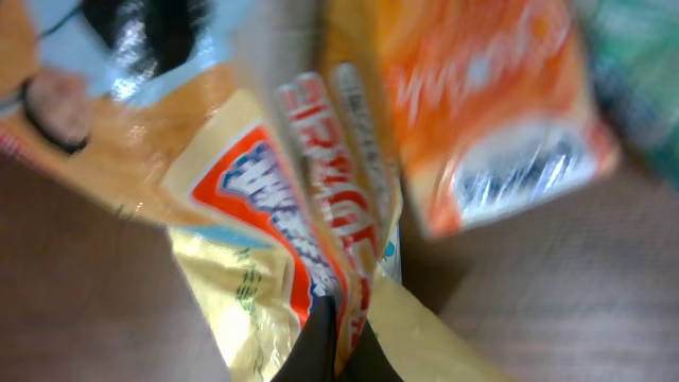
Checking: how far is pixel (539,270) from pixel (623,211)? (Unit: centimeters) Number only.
3.3

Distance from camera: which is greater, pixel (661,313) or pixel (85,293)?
pixel (85,293)

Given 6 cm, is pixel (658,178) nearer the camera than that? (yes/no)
No.

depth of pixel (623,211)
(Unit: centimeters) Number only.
11.6

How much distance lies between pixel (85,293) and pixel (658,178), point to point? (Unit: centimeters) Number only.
24.5

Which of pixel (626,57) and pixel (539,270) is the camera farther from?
pixel (539,270)

